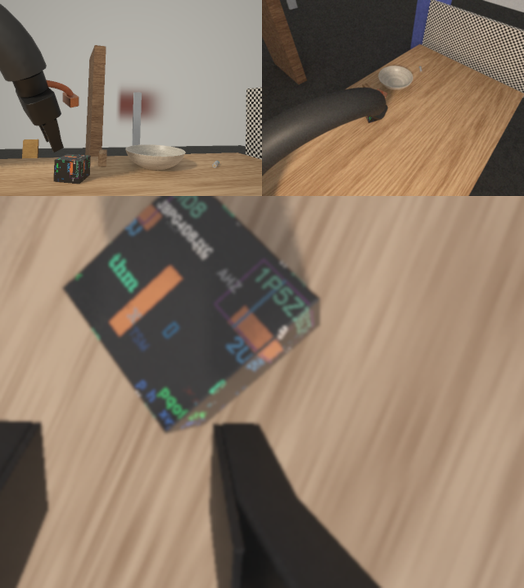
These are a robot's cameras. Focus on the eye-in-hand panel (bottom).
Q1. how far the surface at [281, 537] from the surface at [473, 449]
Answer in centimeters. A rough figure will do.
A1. Around 13 centimeters, point to point.

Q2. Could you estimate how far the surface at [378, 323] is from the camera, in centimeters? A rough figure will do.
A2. The surface at [378, 323] sits about 18 centimeters away.

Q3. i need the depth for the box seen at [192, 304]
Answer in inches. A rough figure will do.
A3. 5 inches from the camera.

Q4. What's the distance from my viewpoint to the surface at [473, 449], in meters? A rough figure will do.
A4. That's 0.17 meters.

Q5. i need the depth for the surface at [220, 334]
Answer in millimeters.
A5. Its depth is about 132 millimeters.

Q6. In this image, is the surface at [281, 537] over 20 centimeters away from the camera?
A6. Nope

